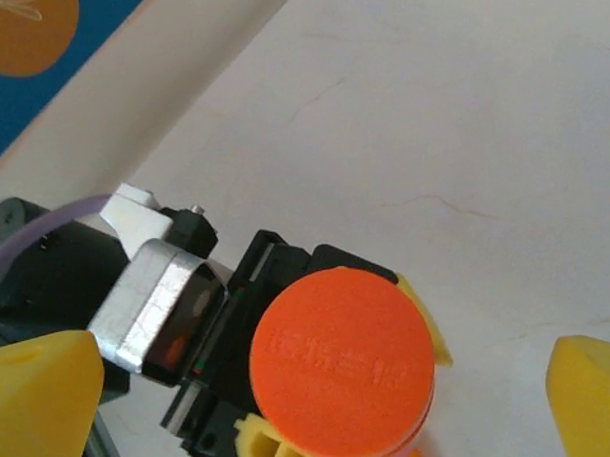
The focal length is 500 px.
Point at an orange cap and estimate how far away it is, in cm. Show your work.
Location: (340, 362)
Endpoints: (276, 298), (413, 435)
Size in pixels = sqrt((413 - 276)^2 + (435 - 298)^2) = 194 px
True size: about 4.9 cm
Depth = focal length * true size / size in pixels = 500 * 4.9 / 194 = 12.6 cm
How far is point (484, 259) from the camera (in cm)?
44.5
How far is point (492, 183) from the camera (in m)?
0.477
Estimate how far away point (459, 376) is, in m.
0.408
